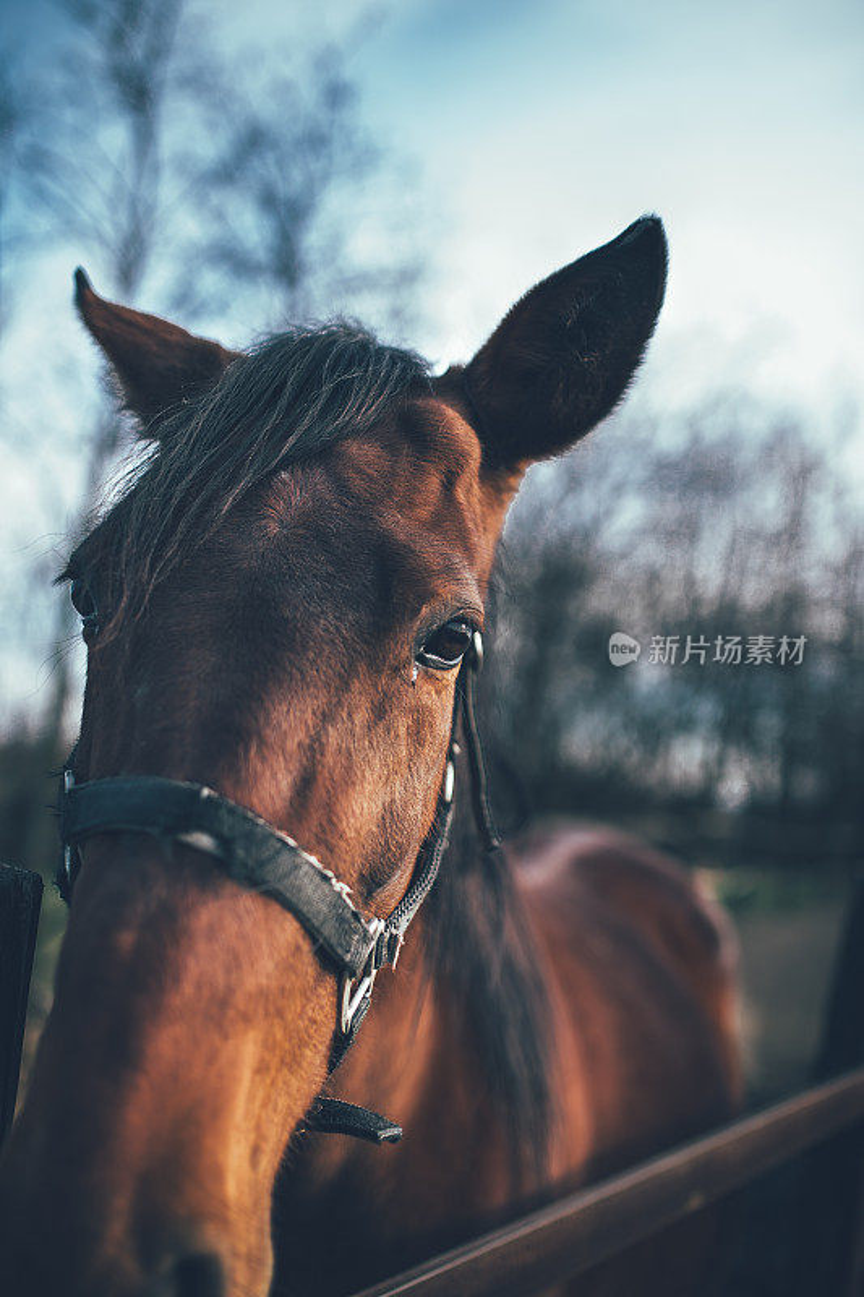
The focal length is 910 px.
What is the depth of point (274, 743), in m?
0.489
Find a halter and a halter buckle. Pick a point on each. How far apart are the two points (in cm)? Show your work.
Halter: pixel (290, 874), depth ≈ 47.5 cm
Halter buckle: pixel (360, 984), depth ≈ 55.0 cm
Difference across the image ≈ 9.0 cm
Depth difference = 55.0 − 47.5 = 7.5 cm
Distance = √(difference across the image² + depth difference²) = √(9.0² + 7.5²) = 11.7 cm
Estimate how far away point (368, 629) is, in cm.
54.4
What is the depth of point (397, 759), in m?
0.557
